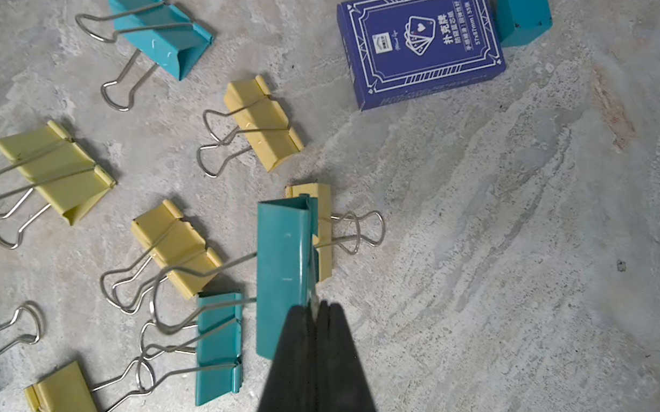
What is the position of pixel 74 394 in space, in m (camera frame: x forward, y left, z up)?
(0.198, 0.139, -0.095)

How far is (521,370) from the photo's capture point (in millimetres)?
233

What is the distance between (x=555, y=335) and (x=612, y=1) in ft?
0.74

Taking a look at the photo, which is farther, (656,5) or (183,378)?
(656,5)

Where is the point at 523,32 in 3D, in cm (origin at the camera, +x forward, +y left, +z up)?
(23.0, -12.2, 10.4)

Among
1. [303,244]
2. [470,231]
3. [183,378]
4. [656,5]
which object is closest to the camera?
[303,244]

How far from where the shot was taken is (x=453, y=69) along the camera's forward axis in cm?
22.5

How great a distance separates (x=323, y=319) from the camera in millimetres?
86

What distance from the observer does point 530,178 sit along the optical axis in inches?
9.68

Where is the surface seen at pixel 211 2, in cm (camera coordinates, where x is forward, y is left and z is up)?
(23.0, 8.0, 12.8)

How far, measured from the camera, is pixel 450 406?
0.743 ft

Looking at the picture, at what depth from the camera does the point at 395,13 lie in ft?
0.72

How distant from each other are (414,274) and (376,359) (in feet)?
0.17

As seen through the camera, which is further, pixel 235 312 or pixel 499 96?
pixel 499 96

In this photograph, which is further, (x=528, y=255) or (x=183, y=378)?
(x=528, y=255)

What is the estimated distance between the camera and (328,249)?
0.715 ft

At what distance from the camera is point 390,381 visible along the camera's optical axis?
0.22 meters

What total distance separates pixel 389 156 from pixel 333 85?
0.06 m

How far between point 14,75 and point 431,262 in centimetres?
28.0

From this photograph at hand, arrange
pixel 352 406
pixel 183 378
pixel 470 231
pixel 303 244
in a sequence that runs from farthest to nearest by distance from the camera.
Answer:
pixel 470 231, pixel 183 378, pixel 303 244, pixel 352 406

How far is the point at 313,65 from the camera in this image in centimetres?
23.3

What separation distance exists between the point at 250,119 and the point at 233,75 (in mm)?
37

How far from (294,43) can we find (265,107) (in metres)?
0.05
